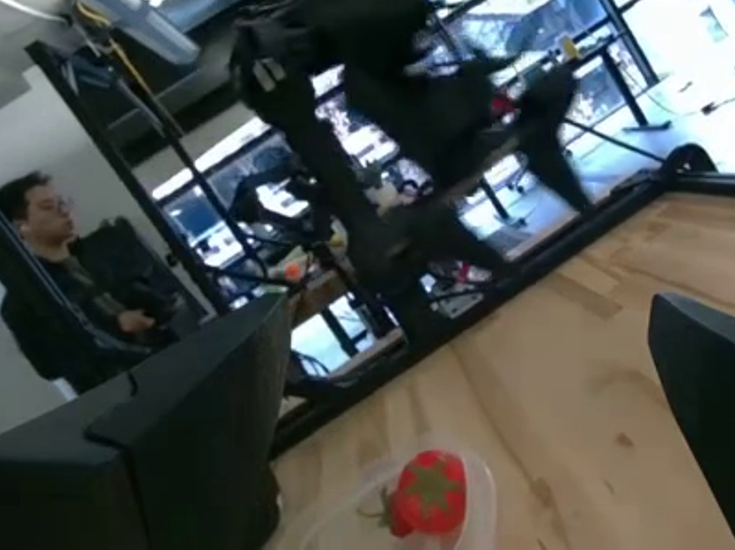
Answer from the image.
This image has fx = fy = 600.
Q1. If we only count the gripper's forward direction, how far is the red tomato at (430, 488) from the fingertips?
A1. I'd say 22.0 cm.

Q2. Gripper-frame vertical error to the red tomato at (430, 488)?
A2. Should be 26.1 cm down.

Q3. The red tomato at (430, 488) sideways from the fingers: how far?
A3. I'd say 1.1 cm left.

